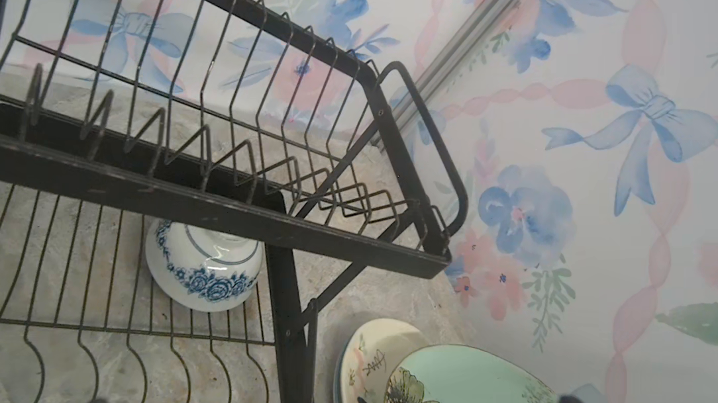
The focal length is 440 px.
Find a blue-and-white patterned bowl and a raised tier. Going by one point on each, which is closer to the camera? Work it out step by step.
Blue-and-white patterned bowl: pixel (203, 268), depth ≈ 39.2 cm
Raised tier: pixel (157, 188), depth ≈ 17.9 cm
Compare the depths: 17.9 < 39.2
Answer: raised tier
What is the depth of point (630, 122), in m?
0.60
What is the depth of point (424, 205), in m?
0.31
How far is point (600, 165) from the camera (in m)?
0.62
